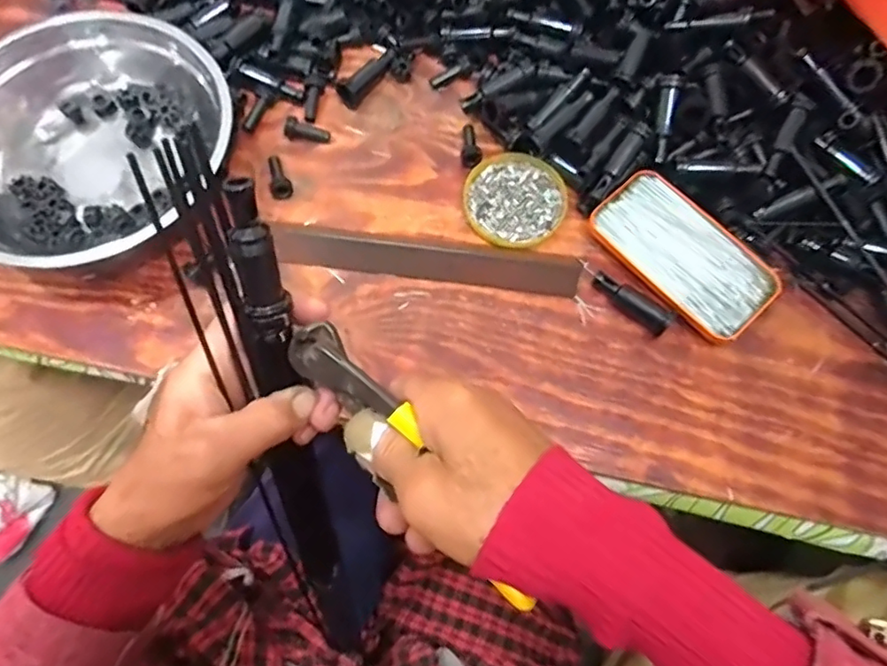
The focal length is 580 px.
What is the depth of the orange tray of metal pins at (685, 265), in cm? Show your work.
Edge pixels: (614, 192), (755, 320)
Physical span ≈ 15.0 cm
Apparent span = √((755 - 614)² + (320 - 192)²) = 190 px
Distance from the camera = focal length × physical span / apparent span = 580 × 15.0 / 190 = 45.8 cm
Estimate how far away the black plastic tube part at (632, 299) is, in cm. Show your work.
Edge pixels: (593, 275), (668, 327)
Physical span ≈ 6.9 cm
Apparent span = √((668 - 593)² + (327 - 275)²) = 91 px
Distance from the camera = focal length × physical span / apparent span = 580 × 6.9 / 91 = 44.0 cm
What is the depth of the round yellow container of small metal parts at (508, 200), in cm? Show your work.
Edge pixels: (462, 200), (567, 200)
Physical span ≈ 8.8 cm
Apparent span = 567 - 462 = 105 px
Distance from the camera = focal length × physical span / apparent span = 580 × 8.8 / 105 = 48.6 cm
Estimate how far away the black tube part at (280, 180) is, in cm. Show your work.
Edge pixels: (274, 155), (283, 200)
Physical span ≈ 3.7 cm
Apparent span = √((283 - 274)² + (200 - 155)²) = 46 px
Distance from the camera = focal length × physical span / apparent span = 580 × 3.7 / 46 = 46.7 cm
